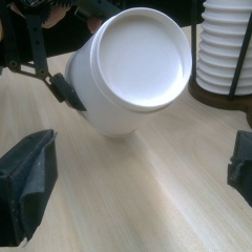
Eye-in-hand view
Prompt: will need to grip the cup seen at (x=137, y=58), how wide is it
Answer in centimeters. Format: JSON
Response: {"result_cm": 5.6}

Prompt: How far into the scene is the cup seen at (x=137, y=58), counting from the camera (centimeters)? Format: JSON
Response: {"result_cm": 13.2}

